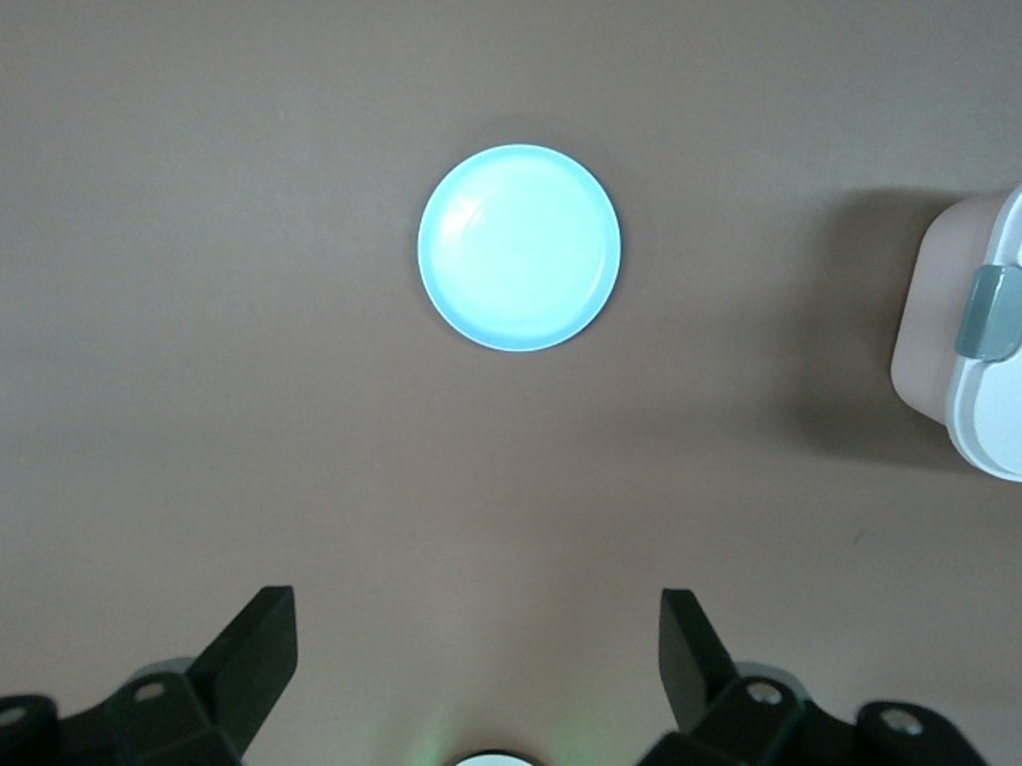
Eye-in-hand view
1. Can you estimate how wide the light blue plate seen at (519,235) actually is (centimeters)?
18.4cm.
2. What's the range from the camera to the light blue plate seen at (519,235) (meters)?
0.574m.
